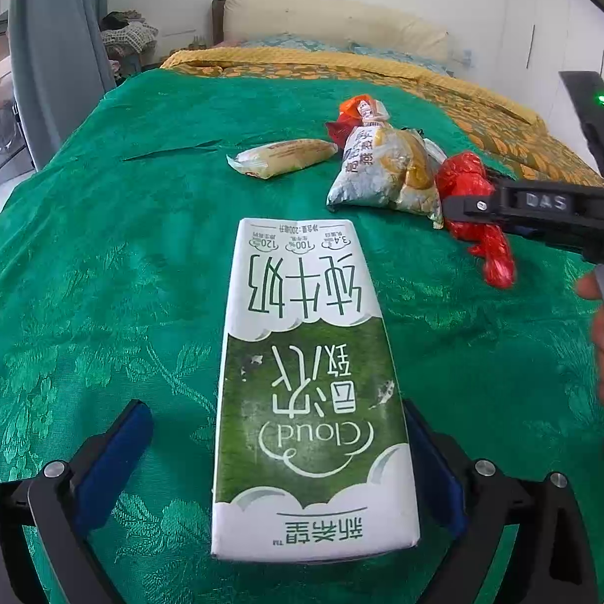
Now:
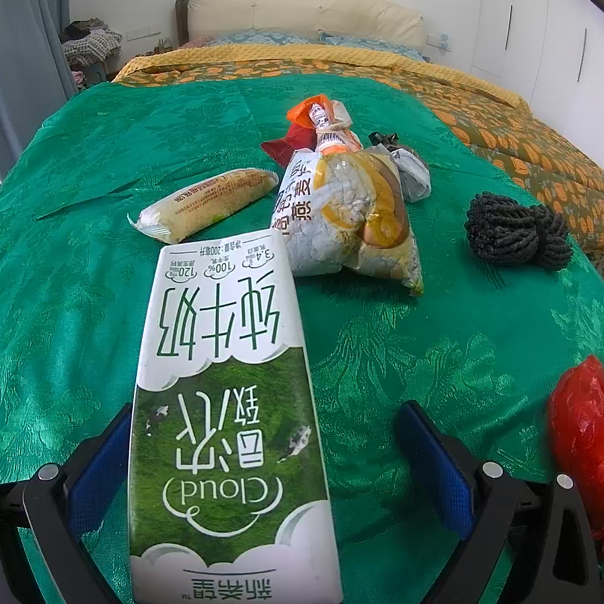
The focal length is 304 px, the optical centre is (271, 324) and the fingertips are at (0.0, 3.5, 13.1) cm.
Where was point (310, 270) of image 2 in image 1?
[368, 200]
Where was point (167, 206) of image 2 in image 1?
[262, 151]
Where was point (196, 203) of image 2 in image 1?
[282, 153]
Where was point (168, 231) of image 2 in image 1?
[265, 165]
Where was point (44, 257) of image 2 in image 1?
[140, 183]
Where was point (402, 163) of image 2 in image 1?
[427, 148]
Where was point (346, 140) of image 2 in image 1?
[387, 127]
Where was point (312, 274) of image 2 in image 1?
[369, 204]
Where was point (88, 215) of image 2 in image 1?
[178, 159]
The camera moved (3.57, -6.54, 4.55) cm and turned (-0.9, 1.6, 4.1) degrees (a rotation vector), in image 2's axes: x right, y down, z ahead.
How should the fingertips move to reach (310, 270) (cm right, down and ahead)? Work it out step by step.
Same point in image 1: (368, 200)
Lens distortion: too large to triangulate
Depth by eye: about 13.6 cm
Right of the camera = (x - centre x) * depth / focal length = (310 - 271) * 13.6 / 304 = 1.7 cm
Down from the camera = (y - centre y) * depth / focal length = (270 - 324) * 13.6 / 304 = -2.4 cm
From the fingertips = (right, down, depth) - fingertips = (1.7, -2.4, 13.6) - (0.0, 3.5, 13.1) = (1.7, -5.9, 0.5) cm
If I closed now, would that point be between the fingertips? no
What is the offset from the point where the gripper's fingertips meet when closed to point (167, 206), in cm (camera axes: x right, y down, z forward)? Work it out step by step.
Same point in image 1: (262, 151)
Lens distortion: too large to triangulate
Depth by eye: about 14.9 cm
Right of the camera: about -5.6 cm
Down from the camera: about -6.4 cm
From the fingertips = (right, down, depth) - fingertips = (-5.6, -6.4, 14.9) - (0.0, 3.5, 13.1) = (-5.6, -9.9, 1.8) cm
If I closed now, would that point be between the fingertips? no
